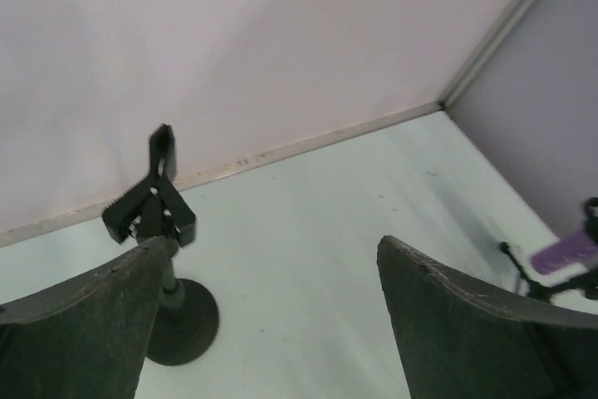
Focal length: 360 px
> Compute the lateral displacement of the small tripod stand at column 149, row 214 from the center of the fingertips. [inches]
2.8 in to the left, roughly.
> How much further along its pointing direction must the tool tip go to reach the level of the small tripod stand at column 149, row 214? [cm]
Still 4.4 cm.
